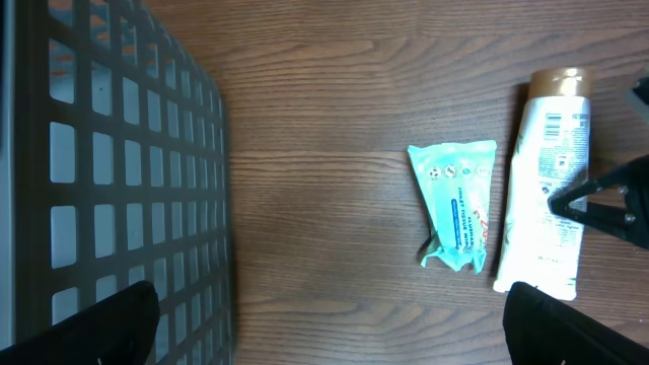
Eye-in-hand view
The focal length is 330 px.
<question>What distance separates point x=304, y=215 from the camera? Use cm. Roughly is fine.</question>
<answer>36 centimeters, roughly.</answer>
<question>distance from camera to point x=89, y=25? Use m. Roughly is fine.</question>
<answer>About 0.16 meters.</answer>
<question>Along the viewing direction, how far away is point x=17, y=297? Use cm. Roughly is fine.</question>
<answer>Maybe 12 centimeters.</answer>
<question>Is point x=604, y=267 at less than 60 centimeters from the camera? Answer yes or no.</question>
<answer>Yes</answer>
